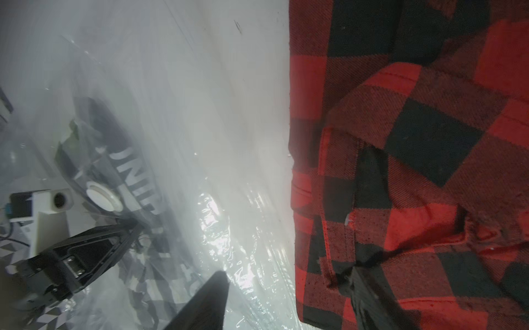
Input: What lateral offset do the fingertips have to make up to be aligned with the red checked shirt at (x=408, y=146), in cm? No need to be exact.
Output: 8 cm right
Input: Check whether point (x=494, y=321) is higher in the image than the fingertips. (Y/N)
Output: N
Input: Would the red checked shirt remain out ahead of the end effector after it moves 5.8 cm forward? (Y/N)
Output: N
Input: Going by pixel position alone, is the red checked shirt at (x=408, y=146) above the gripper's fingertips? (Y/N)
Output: Y
